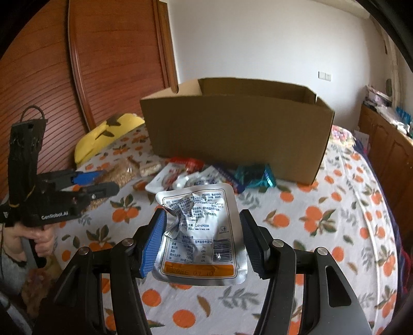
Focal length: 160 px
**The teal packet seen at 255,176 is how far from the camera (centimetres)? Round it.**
roughly 22 cm

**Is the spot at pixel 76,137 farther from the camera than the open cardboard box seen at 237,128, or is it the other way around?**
the spot at pixel 76,137

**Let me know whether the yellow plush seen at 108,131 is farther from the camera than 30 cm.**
yes

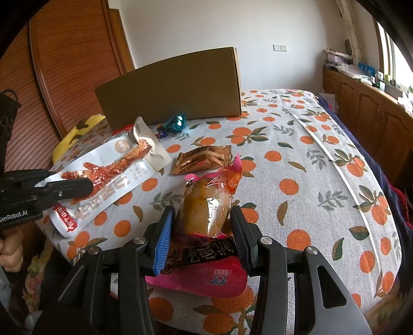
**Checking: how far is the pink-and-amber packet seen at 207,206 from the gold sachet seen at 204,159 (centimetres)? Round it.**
roughly 8 cm

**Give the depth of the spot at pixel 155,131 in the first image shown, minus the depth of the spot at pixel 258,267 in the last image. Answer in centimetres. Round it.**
22 cm

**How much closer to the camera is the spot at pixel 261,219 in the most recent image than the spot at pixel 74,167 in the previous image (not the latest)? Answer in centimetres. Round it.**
51 cm

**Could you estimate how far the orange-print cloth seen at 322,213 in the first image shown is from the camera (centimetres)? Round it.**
roughly 16 cm

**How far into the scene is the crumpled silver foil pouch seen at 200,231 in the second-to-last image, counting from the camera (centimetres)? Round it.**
roughly 10 cm

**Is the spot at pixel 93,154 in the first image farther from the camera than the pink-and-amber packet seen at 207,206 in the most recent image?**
yes

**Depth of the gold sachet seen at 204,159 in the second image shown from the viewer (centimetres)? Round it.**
roughly 17 cm

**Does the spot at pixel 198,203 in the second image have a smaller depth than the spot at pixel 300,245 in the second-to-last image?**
yes

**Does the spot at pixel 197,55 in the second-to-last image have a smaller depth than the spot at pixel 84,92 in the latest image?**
no

